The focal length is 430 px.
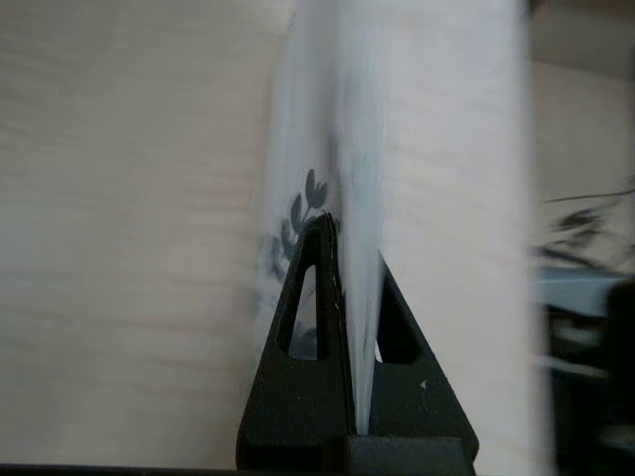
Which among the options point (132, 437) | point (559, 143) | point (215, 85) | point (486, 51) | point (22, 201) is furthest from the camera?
point (559, 143)

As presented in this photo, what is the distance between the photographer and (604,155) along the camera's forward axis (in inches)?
50.46

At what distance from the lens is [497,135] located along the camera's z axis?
23.0cm

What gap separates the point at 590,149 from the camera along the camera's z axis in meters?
1.281

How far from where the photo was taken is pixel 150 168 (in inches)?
7.64

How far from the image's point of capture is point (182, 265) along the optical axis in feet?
0.584

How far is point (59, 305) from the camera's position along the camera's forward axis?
16.6cm

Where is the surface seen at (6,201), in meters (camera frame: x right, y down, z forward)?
(-0.138, -0.016, 0.182)

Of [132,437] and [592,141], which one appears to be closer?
[132,437]

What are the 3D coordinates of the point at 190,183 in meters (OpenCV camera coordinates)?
(-0.059, -0.025, 0.194)

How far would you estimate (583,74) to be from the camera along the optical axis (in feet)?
4.650

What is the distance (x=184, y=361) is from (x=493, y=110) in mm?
202

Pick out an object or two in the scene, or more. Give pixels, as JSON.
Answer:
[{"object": "paper", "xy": [359, 198]}]

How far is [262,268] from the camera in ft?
0.588

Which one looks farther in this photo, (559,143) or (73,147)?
(559,143)

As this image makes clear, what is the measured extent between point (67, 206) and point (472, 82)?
218 millimetres

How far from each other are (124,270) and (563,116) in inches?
57.63

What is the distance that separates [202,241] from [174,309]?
31mm
